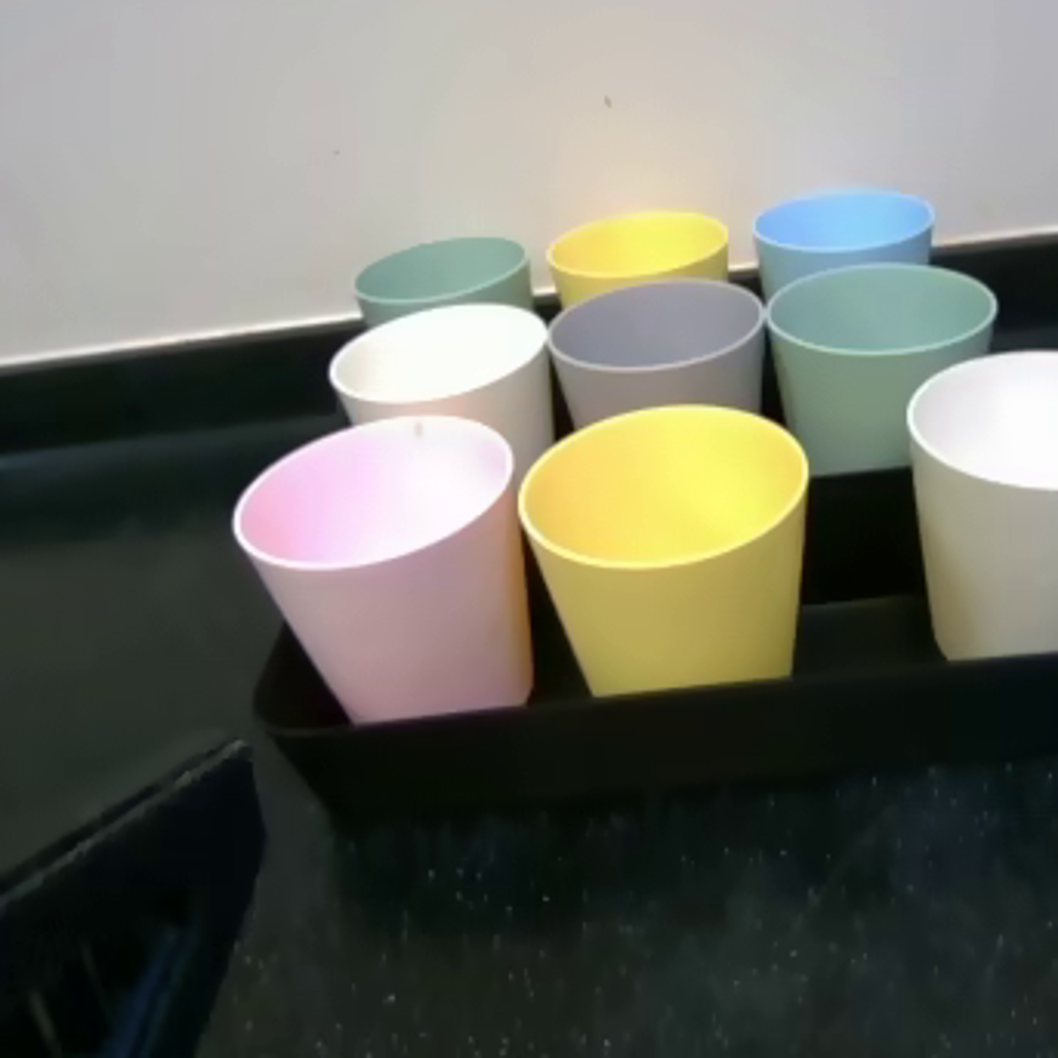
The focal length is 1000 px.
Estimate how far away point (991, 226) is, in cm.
49.5
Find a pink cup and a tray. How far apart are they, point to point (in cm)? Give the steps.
Pink cup: pixel (380, 569), depth ≈ 24.7 cm
Tray: pixel (735, 732), depth ≈ 27.7 cm
Gap across the image ≈ 10.1 cm
Depth gap = 27.7 − 24.7 = 3.0 cm
Straight-line distance = √(gap across the image² + depth gap²) = √(10.1² + 3.0²) = 10.5 cm
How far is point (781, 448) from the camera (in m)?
0.272
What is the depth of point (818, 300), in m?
0.370
